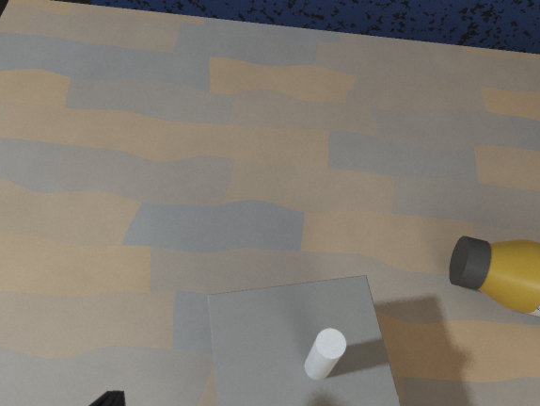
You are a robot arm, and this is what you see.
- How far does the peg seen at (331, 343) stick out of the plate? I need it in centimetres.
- 3.4 cm.
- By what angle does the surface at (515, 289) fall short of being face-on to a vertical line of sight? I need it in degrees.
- 60°.
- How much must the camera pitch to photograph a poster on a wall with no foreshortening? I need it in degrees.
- 58°.
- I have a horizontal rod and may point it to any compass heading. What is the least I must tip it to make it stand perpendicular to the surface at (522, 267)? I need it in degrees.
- 63°.
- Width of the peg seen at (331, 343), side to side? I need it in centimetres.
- 1.1 cm.
